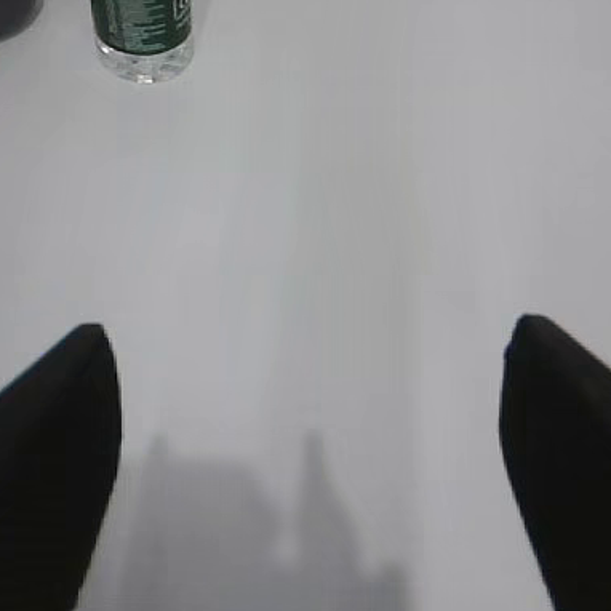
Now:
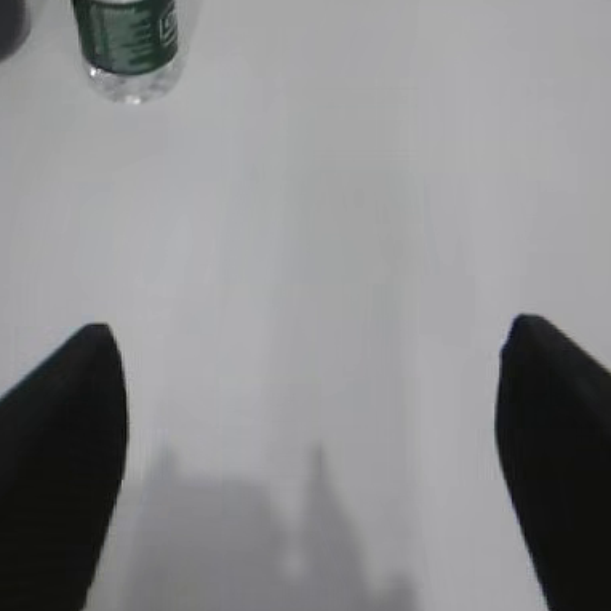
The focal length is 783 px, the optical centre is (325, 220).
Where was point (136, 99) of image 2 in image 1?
[148, 79]
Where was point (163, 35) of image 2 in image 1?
[177, 16]
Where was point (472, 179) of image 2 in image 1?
[482, 173]
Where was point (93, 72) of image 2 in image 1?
[105, 51]
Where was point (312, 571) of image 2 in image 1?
[308, 559]
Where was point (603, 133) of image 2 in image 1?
out of view
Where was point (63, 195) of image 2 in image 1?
[70, 174]
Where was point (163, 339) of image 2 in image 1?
[166, 322]
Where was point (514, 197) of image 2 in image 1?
[524, 192]
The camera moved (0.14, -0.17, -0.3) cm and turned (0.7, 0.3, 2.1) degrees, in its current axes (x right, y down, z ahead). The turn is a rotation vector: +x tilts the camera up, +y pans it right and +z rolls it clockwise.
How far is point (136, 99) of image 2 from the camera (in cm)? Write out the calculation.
Match in image 1: (148, 79)
Lens distortion: small
With the camera's turn undone = (148, 79) rotated by (-0.7, -0.3, -2.1) degrees = (139, 95)
Shift in y = 95 - 99 = -4 px, too small to triangulate
Depth by eye: about 48.5 cm
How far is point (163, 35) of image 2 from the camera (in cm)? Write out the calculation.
Match in image 1: (177, 16)
Lens distortion: small
With the camera's turn undone = (177, 16) rotated by (-0.7, -0.3, -2.1) degrees = (166, 32)
Shift in x = 166 - 163 = 3 px, too small to triangulate
Depth by eye: about 45.7 cm
